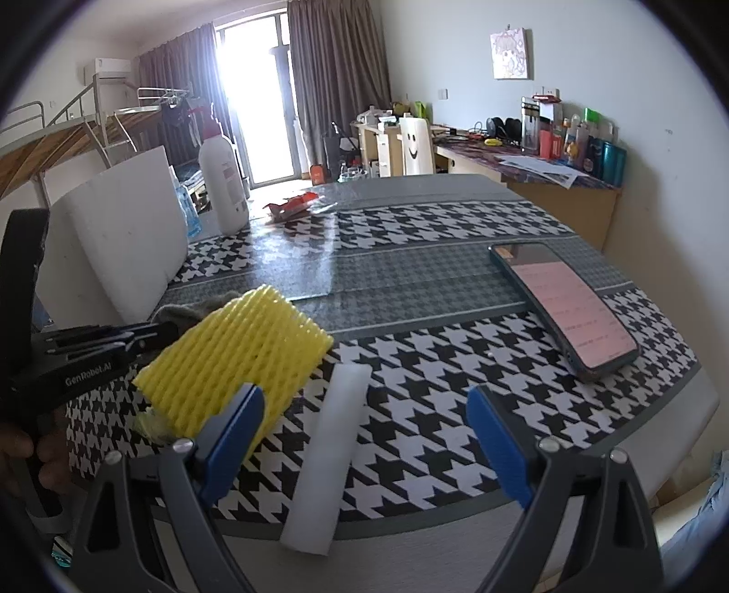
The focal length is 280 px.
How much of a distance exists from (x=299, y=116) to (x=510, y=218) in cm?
355.8

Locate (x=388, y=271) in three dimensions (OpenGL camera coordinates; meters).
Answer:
(0.021, 0.034, -0.243)

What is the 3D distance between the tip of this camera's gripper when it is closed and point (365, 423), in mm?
25

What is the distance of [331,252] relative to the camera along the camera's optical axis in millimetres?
278

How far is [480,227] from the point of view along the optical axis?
0.991 feet

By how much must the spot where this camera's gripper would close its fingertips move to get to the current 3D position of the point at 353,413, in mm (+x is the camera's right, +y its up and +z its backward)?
(-7, -15, -5)

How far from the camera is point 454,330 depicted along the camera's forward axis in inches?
7.25

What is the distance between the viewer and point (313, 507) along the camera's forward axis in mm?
97

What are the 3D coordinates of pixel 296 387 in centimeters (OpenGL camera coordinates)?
(-3.7, -4.2, -14.5)

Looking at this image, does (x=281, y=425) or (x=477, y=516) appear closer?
(x=477, y=516)

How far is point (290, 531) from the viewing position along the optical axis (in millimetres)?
88

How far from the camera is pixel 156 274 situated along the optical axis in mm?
243

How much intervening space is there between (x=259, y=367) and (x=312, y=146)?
12.024 feet

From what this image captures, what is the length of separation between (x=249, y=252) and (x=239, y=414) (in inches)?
10.06

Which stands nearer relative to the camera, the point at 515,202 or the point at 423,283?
the point at 423,283

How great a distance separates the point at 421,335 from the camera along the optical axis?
183 millimetres

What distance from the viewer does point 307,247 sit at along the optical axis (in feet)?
0.97

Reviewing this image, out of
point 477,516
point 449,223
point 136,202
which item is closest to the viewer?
point 477,516

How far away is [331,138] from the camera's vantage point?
8.929ft

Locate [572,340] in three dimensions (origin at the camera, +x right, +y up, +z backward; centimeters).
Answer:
(13.7, -2.0, -14.6)

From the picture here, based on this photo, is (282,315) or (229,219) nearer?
(282,315)

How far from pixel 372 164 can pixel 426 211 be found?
2266 mm

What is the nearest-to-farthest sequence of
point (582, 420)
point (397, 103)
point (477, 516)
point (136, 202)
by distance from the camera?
point (477, 516) < point (582, 420) < point (136, 202) < point (397, 103)

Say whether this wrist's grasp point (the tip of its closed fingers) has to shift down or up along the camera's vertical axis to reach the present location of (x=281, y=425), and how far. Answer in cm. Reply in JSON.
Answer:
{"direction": "down", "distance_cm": 2.7}

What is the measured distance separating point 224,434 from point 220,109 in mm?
3946

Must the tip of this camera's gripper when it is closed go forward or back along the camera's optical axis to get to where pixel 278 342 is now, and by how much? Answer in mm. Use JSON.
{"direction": "forward", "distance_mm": 22}

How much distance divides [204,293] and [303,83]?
3.66m
